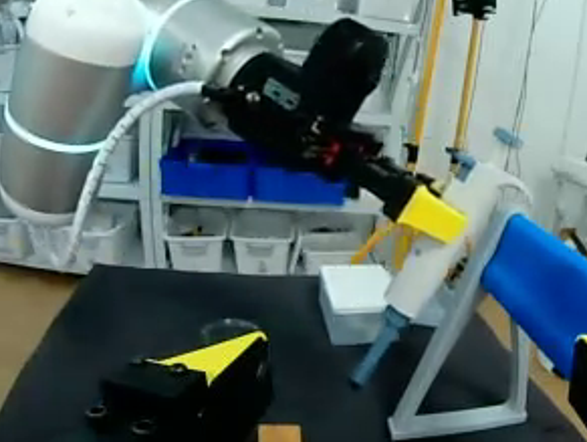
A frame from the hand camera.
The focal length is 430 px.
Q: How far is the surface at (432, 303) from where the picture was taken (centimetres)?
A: 64.6 cm or so.
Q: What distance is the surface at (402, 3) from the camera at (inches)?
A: Its depth is about 65.1 in.
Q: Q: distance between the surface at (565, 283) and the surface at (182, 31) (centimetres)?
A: 33.6 cm
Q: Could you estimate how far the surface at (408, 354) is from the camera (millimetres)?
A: The surface at (408, 354) sits about 565 mm away.
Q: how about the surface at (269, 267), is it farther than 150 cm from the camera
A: Yes.
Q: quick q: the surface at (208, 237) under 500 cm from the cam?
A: Yes.
